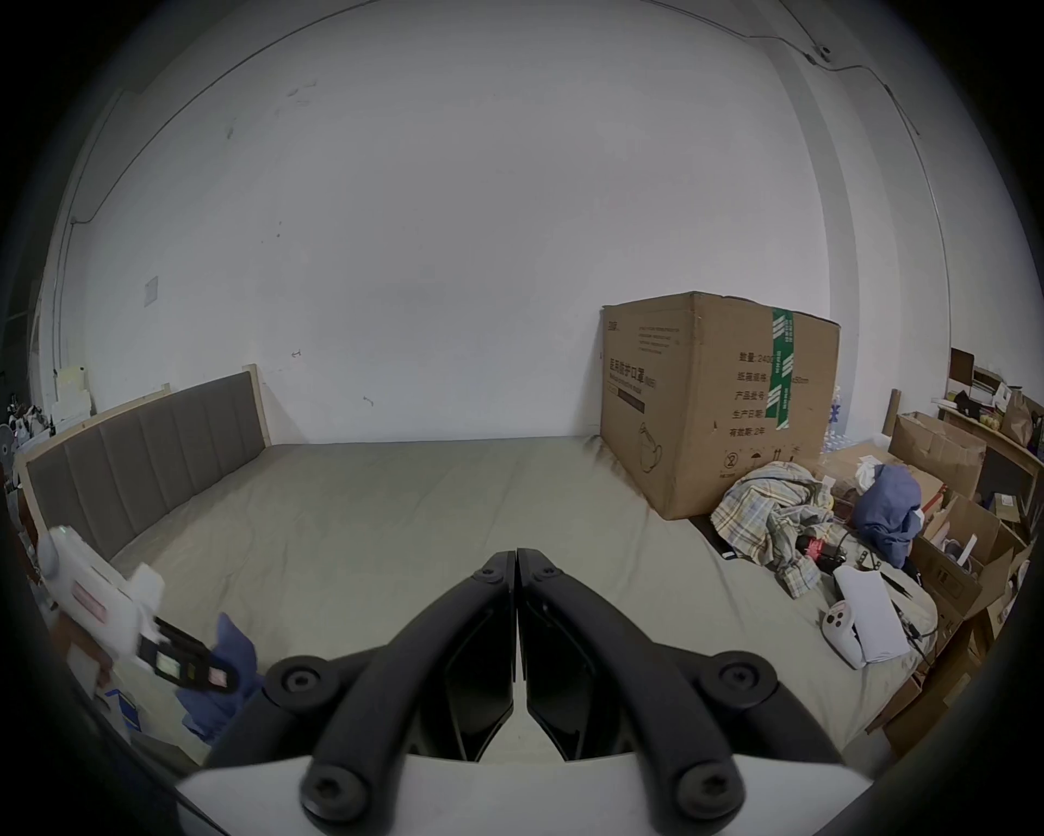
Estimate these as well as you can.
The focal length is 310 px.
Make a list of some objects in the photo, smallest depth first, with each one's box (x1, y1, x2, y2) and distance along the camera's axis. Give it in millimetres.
plaid shirt: [711, 462, 832, 598]; 473 mm
large cardboard box: [601, 292, 840, 519]; 552 mm

